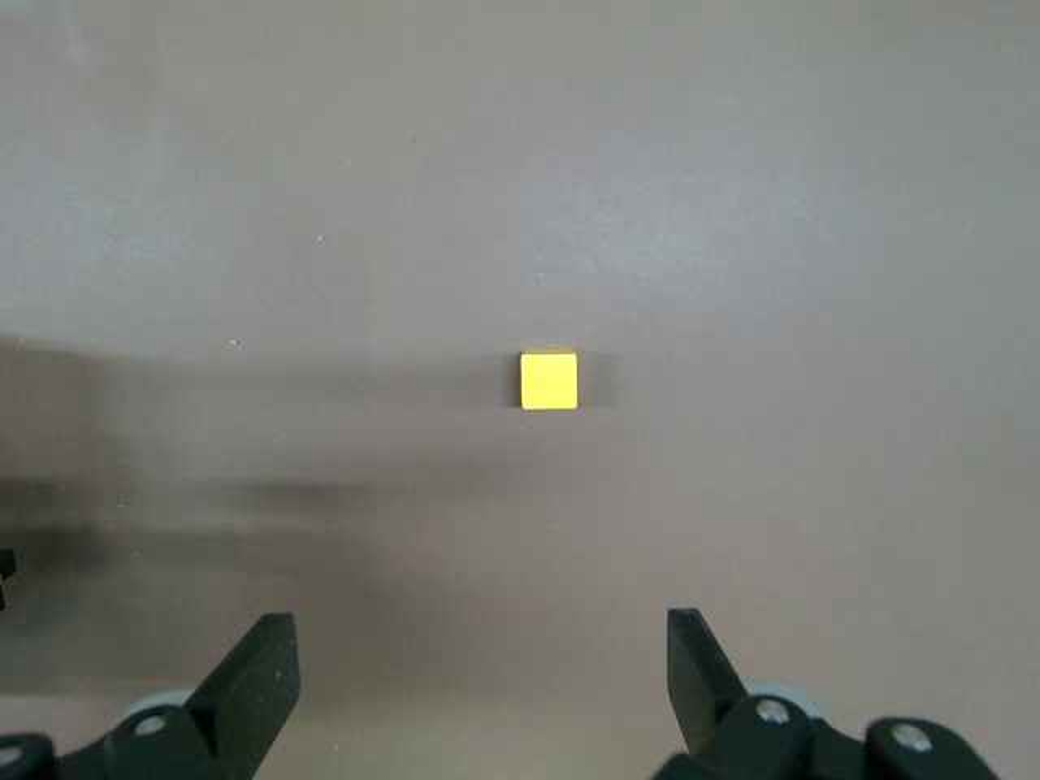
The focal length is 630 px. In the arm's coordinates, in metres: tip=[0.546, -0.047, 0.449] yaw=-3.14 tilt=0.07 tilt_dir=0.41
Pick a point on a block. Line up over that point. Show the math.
Block: at (546, 369)
Going straight down, the gripper lands at: (536, 393)
Offset right in the image: about 0.009 m
Offset up in the image: about 0.021 m
Image right, in the arm's axes = (cos(yaw), sin(yaw)) = (cos(-3.14), sin(-3.14)) = (-1.000, -0.002)
Image up, in the arm's axes = (-sin(yaw), cos(yaw)) = (0.002, -1.000)
Move = offset right * image right + offset up * image up = 0.009 * (-1.000, -0.002) + 0.021 * (0.002, -1.000) = (-0.009, -0.021) m
Target = tip + move = (0.546, -0.047) + (-0.009, -0.021) = (0.537, -0.068) m
Length of the move = sqrt((-0.009)^2 + (-0.021)^2) = 0.023 m
Already lined up (within 0.02 m)? 0.023 >= 0.02, so no
